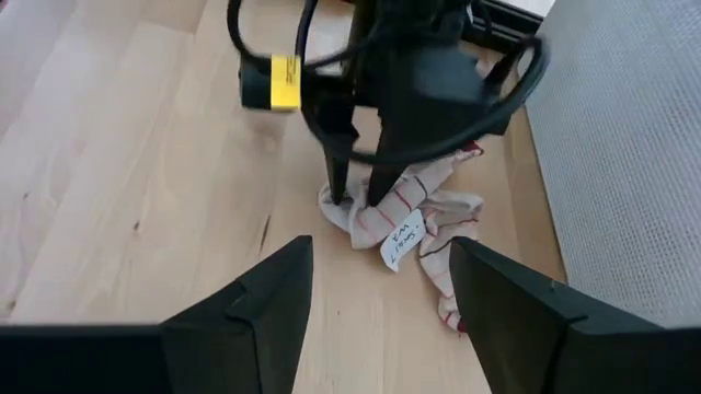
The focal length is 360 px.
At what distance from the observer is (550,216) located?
376mm

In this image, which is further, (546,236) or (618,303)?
(546,236)

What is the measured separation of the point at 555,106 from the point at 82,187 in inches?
16.55

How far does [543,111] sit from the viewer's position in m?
0.38

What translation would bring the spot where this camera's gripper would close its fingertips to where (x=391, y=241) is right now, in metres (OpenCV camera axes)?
(0.025, 0.017, 0.178)

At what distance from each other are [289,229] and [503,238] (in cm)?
20.8

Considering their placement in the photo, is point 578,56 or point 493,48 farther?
point 493,48

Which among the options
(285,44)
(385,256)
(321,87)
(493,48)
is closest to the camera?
(321,87)

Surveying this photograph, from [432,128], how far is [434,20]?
0.216ft

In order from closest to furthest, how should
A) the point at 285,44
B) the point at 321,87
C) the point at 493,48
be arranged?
the point at 321,87, the point at 285,44, the point at 493,48

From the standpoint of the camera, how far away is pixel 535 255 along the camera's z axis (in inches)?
13.73

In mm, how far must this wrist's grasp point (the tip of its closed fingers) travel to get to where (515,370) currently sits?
47

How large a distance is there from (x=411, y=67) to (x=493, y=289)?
13.3 cm

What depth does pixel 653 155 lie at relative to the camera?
240mm

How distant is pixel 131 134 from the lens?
0.28m

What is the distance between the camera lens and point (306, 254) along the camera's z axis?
9.4 centimetres

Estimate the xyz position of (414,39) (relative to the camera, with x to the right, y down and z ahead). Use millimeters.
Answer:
(37, -88, 199)

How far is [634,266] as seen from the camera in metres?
0.25

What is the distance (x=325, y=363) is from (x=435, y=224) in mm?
145

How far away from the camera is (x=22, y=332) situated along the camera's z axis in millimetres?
34

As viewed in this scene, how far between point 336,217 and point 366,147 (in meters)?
0.09

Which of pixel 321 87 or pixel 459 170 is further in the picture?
pixel 459 170

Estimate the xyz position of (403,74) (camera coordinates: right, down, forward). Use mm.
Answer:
(28, -62, 180)

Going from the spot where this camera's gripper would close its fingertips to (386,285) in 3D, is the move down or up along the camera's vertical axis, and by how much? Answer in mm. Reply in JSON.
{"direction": "down", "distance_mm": 54}

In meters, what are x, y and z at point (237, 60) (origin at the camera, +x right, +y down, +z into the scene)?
(-0.105, -0.129, 0.335)

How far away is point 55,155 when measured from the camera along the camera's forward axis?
0.25 m

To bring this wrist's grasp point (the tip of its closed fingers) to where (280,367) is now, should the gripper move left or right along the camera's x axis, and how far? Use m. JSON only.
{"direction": "left", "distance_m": 0.025}
